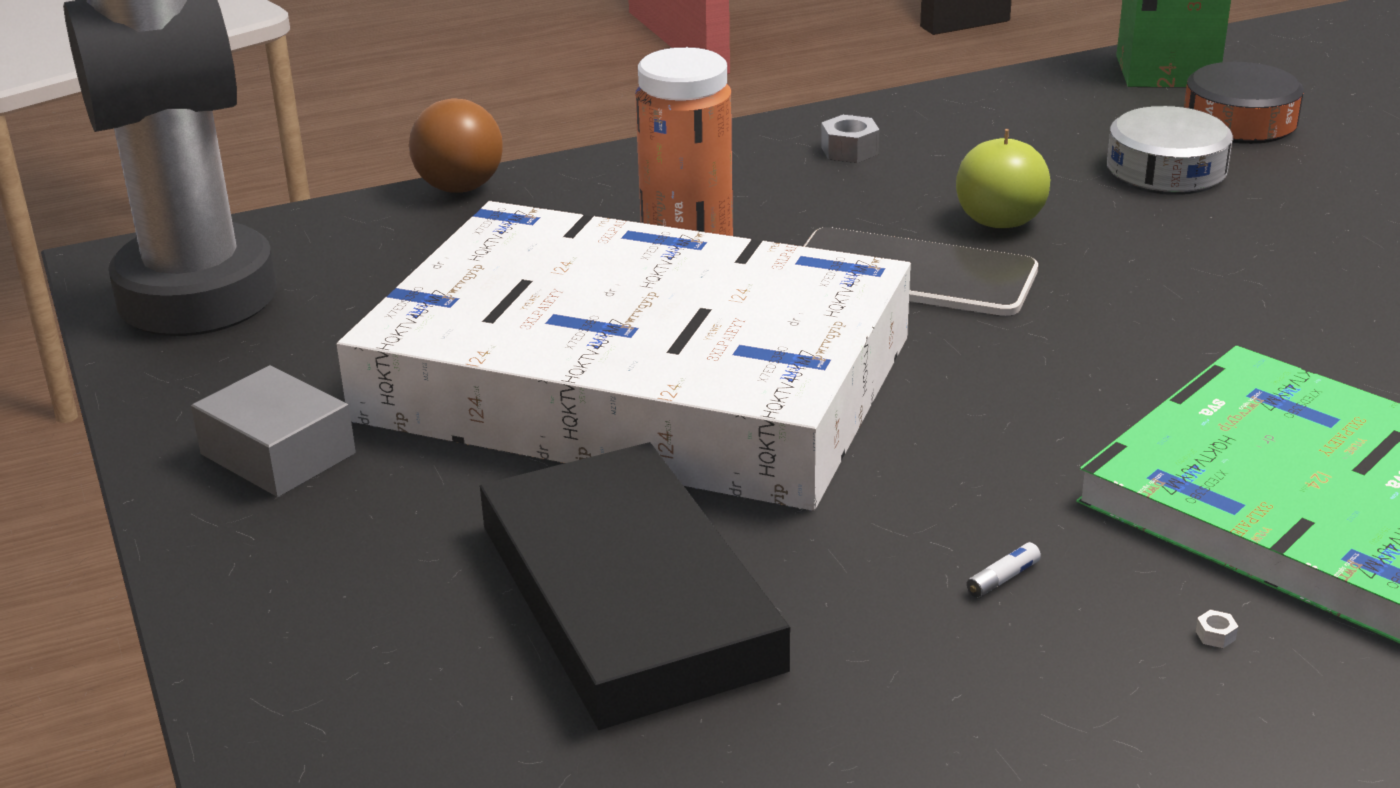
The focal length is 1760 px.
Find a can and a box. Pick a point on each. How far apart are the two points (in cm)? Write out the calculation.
Can: at (1247, 99), depth ≈ 130.0 cm
Box: at (634, 348), depth ≈ 97.2 cm
Offset across the image ≈ 48.0 cm
Depth offset = 130.0 - 97.2 = 32.8 cm
Distance = √(offset across the image² + depth offset²) = √(48.0² + 32.8²) = 58.1 cm
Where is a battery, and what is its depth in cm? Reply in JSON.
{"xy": [1003, 570], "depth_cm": 86.6}
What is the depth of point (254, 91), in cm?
331.1
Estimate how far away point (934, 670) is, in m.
0.82
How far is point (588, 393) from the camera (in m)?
0.94
